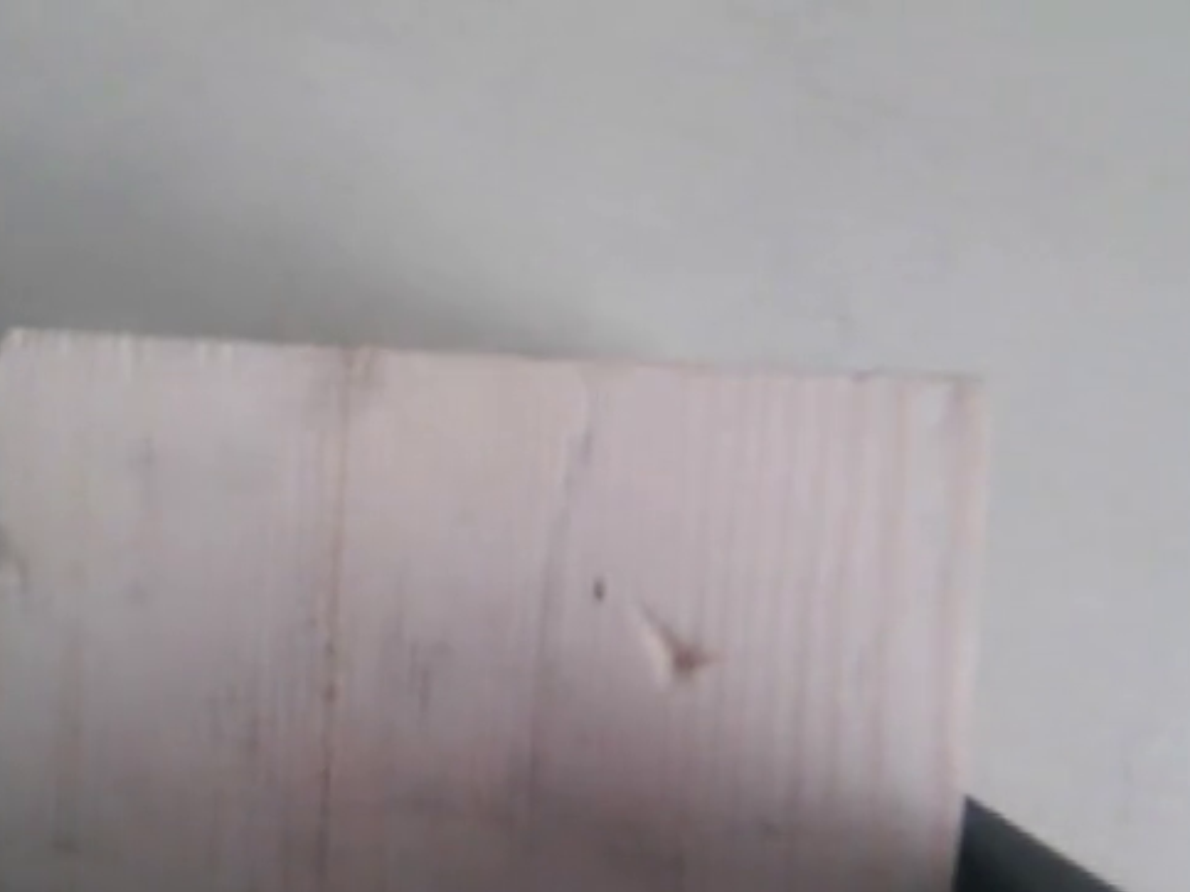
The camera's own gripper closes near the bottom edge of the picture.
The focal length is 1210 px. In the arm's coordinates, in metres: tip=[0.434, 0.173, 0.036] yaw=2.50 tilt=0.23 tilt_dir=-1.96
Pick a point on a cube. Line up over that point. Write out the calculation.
Cube: pixel (476, 765)
Going straight down, the gripper lands at: (451, 884)
Offset right in the picture ~ 0.003 m
Offset up in the picture ~ 0.020 m
Picture right, in the arm's axes = (cos(yaw), sin(yaw)) = (cos(2.50), sin(2.50)) = (-0.801, 0.598)
Picture up, in the arm's axes = (-sin(yaw), cos(yaw)) = (-0.598, -0.801)
Move = offset right * picture right + offset up * picture up = 0.003 * (-0.801, 0.598) + 0.020 * (-0.598, -0.801) = (-0.014, -0.014) m
New position = tip + move = (0.434, 0.173) + (-0.014, -0.014) = (0.420, 0.159) m
Distance to move = sqrt((-0.014)**2 + (-0.014)**2) = 0.01980 m
Lined up before the move (within 0.02 m)? 0.01980 < 0.02, so yes
